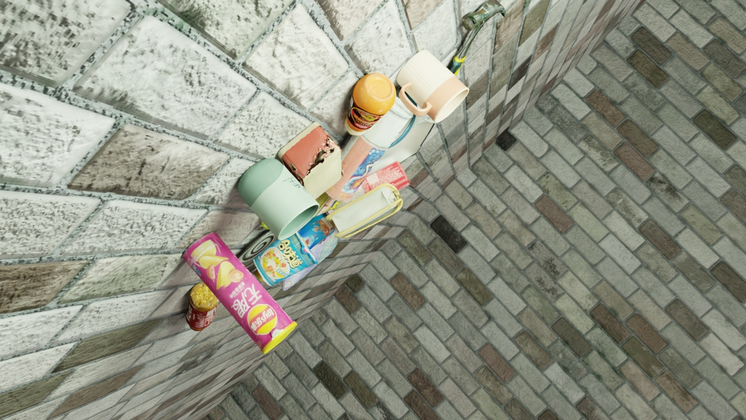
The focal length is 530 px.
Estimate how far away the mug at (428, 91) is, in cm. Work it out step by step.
Endpoints: (403, 65), (454, 111)
True size ≈ 12.1 cm
Apparent size = √((454 - 403)² + (111 - 65)²) = 69 px
Distance from the camera = focal length · true size / apparent size = 530 · 12.1 / 69 = 92.9 cm
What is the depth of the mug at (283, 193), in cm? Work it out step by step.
Endpoints: (250, 166), (303, 226)
True size ≈ 12.4 cm
Apparent size = √((303 - 250)² + (226 - 166)²) = 80 px
Distance from the camera = focal length · true size / apparent size = 530 · 12.4 / 80 = 82.2 cm
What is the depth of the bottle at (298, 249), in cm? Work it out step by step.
Endpoints: (259, 274), (334, 228)
True size ≈ 20.8 cm
Apparent size = √((334 - 259)² + (274 - 228)²) = 88 px
Distance from the camera = focal length · true size / apparent size = 530 · 20.8 / 88 = 125.3 cm
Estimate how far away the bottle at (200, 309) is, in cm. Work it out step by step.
Endpoints: (203, 282), (196, 331)
True size ≈ 10.3 cm
Apparent size = √((203 - 196)² + (331 - 282)²) = 49 px
Distance from the camera = focal length · true size / apparent size = 530 · 10.3 / 49 = 111.4 cm
